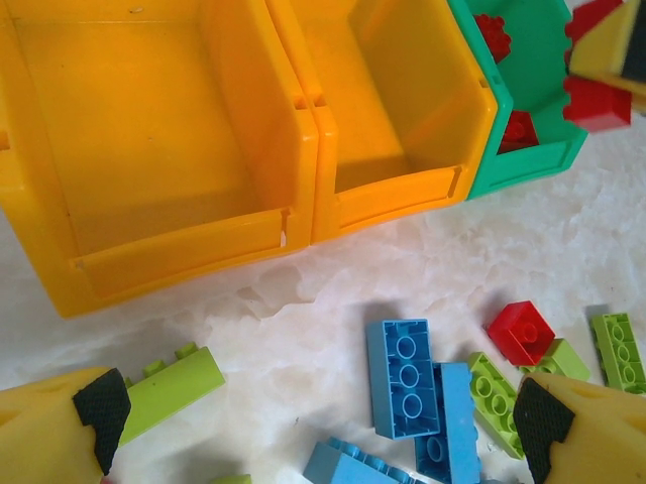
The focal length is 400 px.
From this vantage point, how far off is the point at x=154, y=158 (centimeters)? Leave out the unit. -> 22.5
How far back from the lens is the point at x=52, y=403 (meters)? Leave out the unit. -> 0.072
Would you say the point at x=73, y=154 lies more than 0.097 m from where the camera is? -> yes
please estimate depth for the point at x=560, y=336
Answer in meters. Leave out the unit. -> 0.309
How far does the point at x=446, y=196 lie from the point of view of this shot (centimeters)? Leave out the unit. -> 25.9
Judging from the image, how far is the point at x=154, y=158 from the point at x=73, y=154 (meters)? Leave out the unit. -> 0.041
